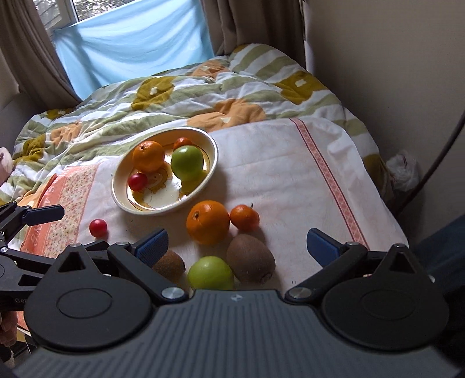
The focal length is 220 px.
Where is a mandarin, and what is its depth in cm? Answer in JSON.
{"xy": [245, 217], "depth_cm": 27.1}
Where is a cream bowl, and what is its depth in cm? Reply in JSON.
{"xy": [214, 162], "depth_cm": 33.6}
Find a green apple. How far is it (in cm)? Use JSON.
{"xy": [211, 273], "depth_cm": 21.5}
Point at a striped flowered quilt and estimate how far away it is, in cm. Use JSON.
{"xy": [174, 92], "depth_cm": 89.6}
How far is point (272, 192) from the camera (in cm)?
32.8
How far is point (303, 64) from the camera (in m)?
1.313
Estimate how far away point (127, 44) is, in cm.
121.2
